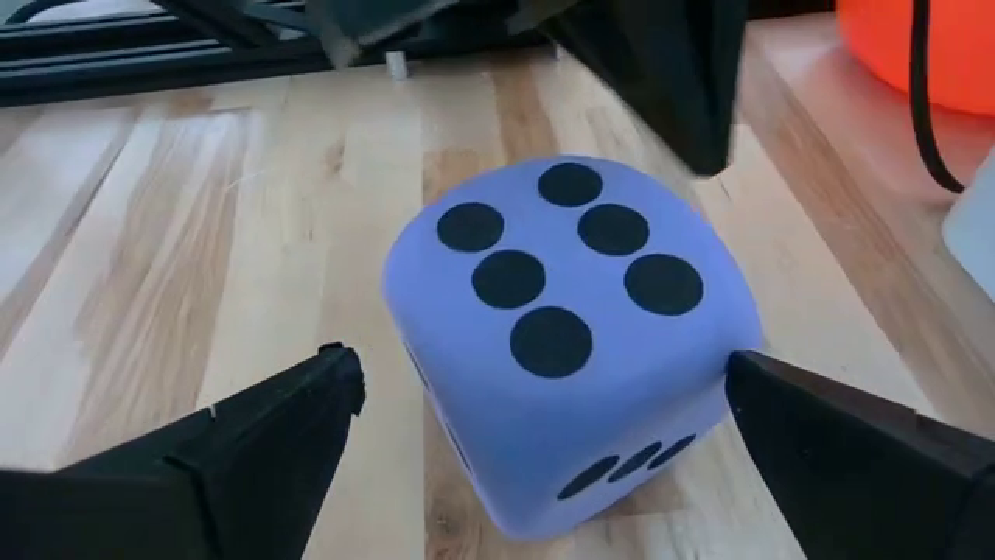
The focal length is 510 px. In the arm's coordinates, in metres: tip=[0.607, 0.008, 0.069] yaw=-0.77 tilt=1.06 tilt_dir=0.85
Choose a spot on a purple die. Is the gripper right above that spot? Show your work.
Purple die: pixel (568, 336)
Where the gripper would land: (548, 368)
Offset right in the picture ≈ 0.004 m
Offset up in the picture ≈ 0.002 m
Picture right, in the arm's axes = (cos(yaw), sin(yaw)) = (cos(-0.77), sin(-0.77)) = (0.718, -0.696)
Picture up, in the arm's axes = (-sin(yaw), cos(yaw)) = (0.696, 0.718)
Move = offset right × picture right + offset up × picture up = 0.004 × (0.718, -0.696) + 0.002 × (0.696, 0.718) = (0.004, -0.001) m
Target = tip + move = (0.607, 0.008) + (0.004, -0.001) = (0.611, 0.007) m
Distance to move = √(0.004² + (-0.001)²) = 0.004 m
Lined up (within 0.02 m)? 0.004 < 0.02, so yes
